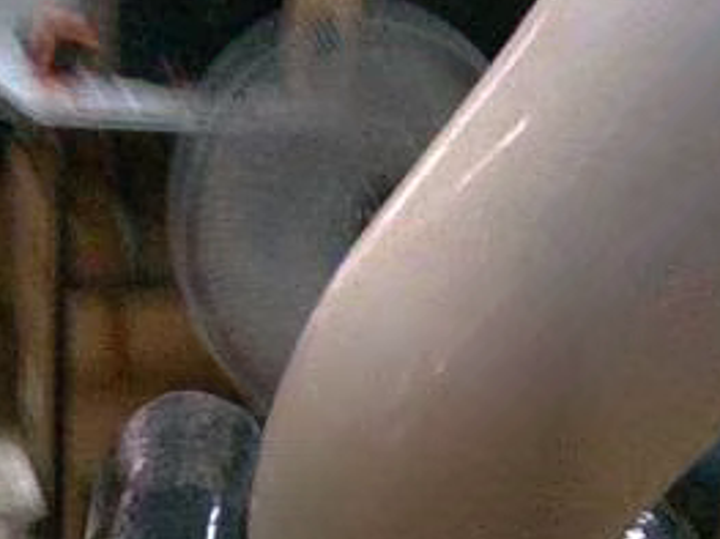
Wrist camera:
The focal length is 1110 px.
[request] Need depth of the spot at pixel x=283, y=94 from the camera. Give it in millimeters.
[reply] 1059
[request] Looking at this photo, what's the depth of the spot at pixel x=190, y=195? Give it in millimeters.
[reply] 1018
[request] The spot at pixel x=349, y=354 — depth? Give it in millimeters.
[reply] 64
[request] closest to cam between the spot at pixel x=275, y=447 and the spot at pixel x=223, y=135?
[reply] spot at pixel x=275, y=447
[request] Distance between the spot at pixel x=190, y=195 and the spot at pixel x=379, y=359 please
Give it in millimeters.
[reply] 971
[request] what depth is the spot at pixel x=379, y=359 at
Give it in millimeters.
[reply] 62
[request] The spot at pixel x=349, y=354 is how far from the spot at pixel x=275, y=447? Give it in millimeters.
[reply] 9
